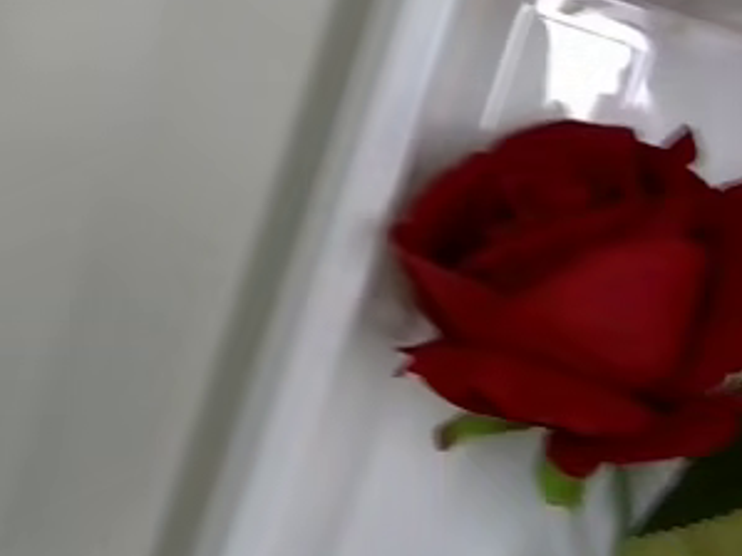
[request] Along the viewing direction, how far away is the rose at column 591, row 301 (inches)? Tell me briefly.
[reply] That's 7.6 inches.
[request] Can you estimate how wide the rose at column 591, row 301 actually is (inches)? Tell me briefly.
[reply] The rose at column 591, row 301: about 2.9 inches.
